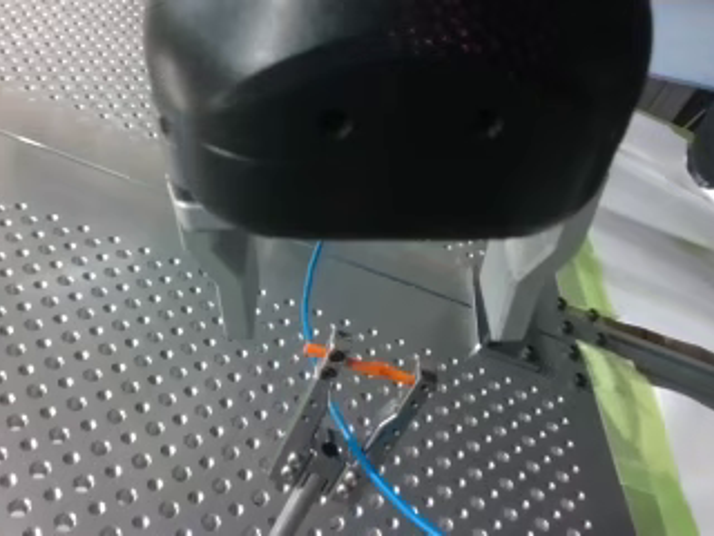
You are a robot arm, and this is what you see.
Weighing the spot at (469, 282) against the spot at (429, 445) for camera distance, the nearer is the spot at (429, 445).
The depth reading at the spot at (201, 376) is 14.7 inches.
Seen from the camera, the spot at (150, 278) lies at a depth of 16.4 inches.
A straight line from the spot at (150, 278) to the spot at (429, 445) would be 7.8 inches long.
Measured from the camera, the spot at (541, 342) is 20.6 inches away.
